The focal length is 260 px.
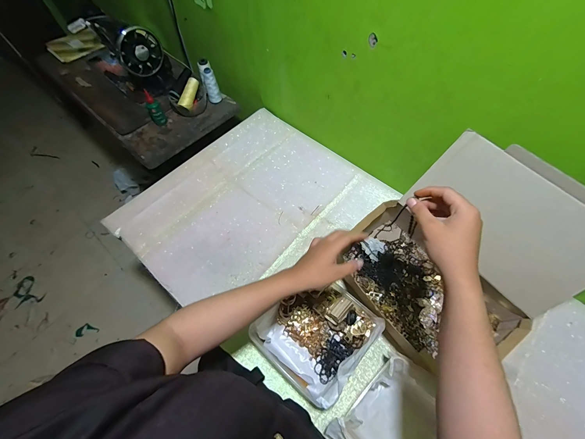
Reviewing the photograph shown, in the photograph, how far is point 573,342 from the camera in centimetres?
54.3

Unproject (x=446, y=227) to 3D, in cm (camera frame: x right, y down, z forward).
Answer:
(18.0, 0.9, 31.0)

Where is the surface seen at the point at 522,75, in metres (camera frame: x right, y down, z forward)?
(0.349, -0.218, 0.401)

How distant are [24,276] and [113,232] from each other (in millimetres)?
1164

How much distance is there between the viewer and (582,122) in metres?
0.39

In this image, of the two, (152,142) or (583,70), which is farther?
(152,142)

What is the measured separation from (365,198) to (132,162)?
1.49 m

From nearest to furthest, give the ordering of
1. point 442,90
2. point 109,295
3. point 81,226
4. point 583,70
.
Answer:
1. point 583,70
2. point 442,90
3. point 109,295
4. point 81,226

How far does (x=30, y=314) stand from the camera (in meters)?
1.24

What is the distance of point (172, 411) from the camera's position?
225mm

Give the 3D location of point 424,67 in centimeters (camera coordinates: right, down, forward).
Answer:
(24.1, -27.7, 48.2)

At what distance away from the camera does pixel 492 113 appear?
17.80 inches

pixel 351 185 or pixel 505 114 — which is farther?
pixel 351 185

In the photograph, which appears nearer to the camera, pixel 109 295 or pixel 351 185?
pixel 351 185

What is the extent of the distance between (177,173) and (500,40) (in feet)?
2.50

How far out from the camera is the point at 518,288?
18.96 inches

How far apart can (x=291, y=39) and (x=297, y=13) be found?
69mm

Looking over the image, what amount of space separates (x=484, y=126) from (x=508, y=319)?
1.261 ft

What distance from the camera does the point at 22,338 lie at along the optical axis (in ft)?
3.99

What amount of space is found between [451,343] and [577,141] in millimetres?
388

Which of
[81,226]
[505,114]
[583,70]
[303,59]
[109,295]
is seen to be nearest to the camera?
[583,70]

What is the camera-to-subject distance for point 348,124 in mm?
703

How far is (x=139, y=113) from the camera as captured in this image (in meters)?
0.92
